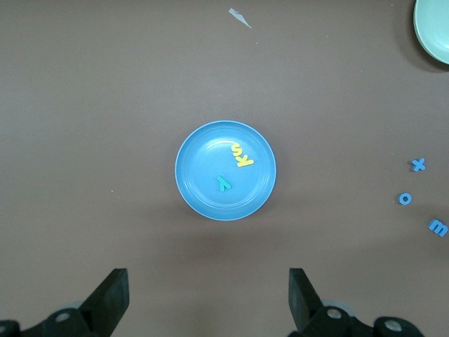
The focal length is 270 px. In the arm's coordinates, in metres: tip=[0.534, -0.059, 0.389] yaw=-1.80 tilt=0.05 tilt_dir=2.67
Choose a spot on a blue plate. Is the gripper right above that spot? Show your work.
Blue plate: pixel (225, 166)
Where the gripper would land: (224, 176)
Error right in the image ≈ 0.004 m
Error up in the image ≈ 0.018 m
Image right, in the arm's axes = (cos(yaw), sin(yaw)) = (cos(-1.80), sin(-1.80)) = (-0.227, -0.974)
Image up, in the arm's axes = (-sin(yaw), cos(yaw)) = (0.974, -0.227)
Move = error right × image right + error up × image up = 0.004 × (-0.227, -0.974) + 0.018 × (0.974, -0.227) = (0.017, -0.008) m
New position = tip + move = (0.534, -0.059) + (0.017, -0.008) = (0.551, -0.067) m
Distance to move = √(0.017² + (-0.008)²) = 0.019 m
Lined up (within 0.02 m)? 0.019 < 0.02, so yes
